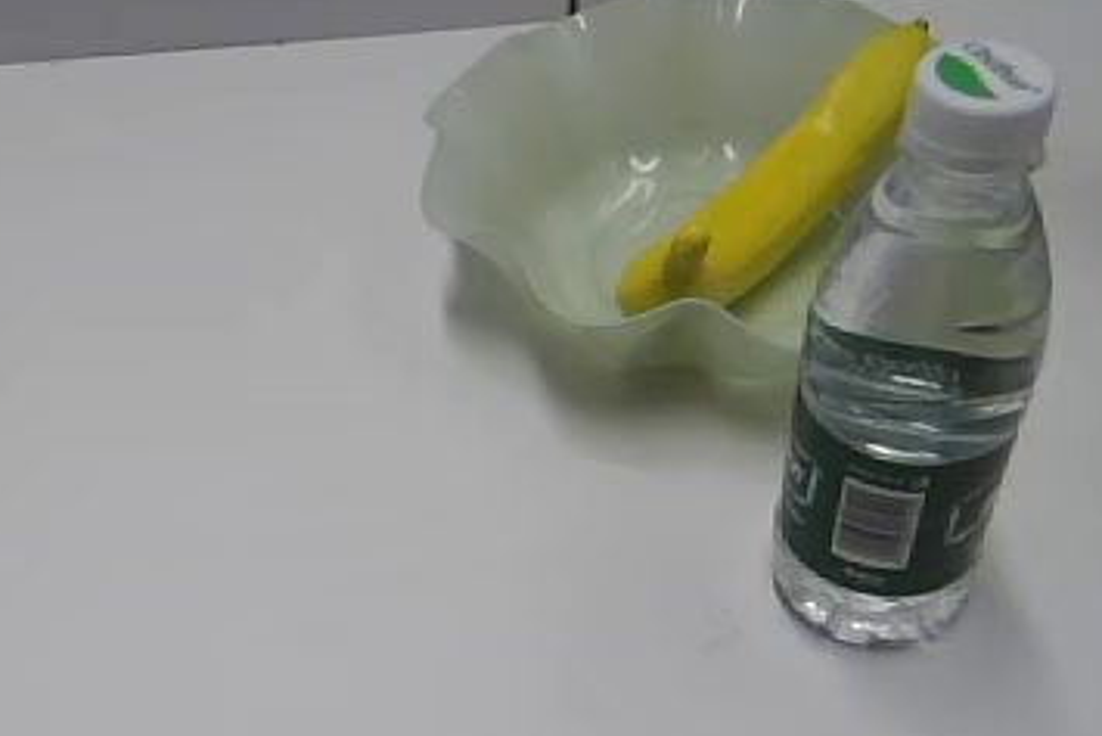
**Teleop here, how wide is the bottle at column 926, row 330 so I can set the jaws?
a) 5.6cm
b) 11.2cm
c) 22.4cm**
a

**Say the depth of the bottle at column 926, row 330.
a) 10.0cm
b) 36.5cm
c) 5.2cm
d) 19.1cm**
b

